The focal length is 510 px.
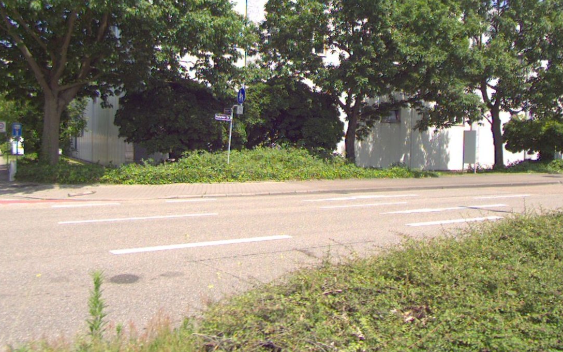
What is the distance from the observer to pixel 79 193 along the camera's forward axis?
16.4 metres

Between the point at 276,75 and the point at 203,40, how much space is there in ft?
26.0

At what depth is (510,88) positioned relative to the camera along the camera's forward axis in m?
30.5

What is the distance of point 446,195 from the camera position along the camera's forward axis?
53.4ft

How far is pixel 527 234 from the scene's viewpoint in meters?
4.06

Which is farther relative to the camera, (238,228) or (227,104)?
(227,104)

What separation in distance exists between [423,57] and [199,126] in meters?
10.5

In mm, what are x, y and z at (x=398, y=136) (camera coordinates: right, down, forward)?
(9409, -3121, 42166)

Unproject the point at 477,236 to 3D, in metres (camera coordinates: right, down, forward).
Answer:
(1.44, 0.43, 3.93)

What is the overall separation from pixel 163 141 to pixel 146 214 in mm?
13125

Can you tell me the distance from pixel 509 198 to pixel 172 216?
10.6 meters

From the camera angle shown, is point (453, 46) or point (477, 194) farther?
point (453, 46)

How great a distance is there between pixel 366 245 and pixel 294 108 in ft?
62.4

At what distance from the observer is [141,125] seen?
24.2m

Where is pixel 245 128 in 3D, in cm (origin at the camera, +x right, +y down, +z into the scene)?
(-190, -236, 2589)

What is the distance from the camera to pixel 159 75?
73.7 ft

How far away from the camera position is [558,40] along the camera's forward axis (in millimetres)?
30091

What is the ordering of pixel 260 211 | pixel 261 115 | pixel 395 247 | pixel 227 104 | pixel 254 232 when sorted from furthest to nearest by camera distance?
pixel 261 115, pixel 227 104, pixel 260 211, pixel 254 232, pixel 395 247

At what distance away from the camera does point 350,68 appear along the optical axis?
22.7 m

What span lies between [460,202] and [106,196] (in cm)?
1036

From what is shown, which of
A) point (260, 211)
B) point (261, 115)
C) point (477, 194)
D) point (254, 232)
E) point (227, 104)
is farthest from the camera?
point (261, 115)

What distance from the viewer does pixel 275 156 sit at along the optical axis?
22669mm

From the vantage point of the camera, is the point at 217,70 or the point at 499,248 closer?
the point at 499,248
